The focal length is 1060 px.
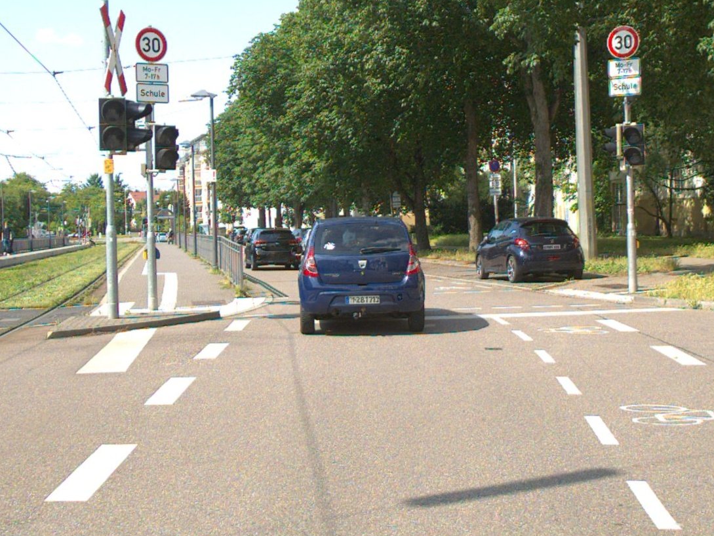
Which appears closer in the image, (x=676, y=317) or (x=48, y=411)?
(x=48, y=411)

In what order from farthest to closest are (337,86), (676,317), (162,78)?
(337,86) > (162,78) > (676,317)

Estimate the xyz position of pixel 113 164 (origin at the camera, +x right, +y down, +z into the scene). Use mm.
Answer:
(-3614, -1468, 15643)

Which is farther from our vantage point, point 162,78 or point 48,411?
point 162,78

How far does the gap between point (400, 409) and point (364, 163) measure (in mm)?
38483

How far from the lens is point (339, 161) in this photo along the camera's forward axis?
4820 cm

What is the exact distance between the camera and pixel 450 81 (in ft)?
120

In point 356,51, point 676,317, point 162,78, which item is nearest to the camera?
point 676,317

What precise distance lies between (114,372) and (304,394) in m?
2.59

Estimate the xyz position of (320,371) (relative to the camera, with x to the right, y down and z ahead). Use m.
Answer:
(-0.37, 0.99, 10.72)

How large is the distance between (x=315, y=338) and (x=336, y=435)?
6.08 metres

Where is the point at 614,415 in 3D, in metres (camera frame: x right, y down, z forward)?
(2.03, 1.11, 8.41)

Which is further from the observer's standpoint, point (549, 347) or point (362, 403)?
point (549, 347)

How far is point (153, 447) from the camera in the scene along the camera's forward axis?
7.42 meters

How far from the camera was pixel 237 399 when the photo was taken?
30.2 ft

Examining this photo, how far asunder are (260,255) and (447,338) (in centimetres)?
2319

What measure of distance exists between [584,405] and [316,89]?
30938 millimetres

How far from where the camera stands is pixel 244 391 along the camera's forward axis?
9698 mm

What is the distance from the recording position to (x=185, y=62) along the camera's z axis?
18.8 meters

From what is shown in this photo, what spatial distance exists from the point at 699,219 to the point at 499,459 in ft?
186

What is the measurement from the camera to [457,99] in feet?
122

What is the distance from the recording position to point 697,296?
17076 millimetres

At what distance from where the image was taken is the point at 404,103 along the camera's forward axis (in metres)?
43.8
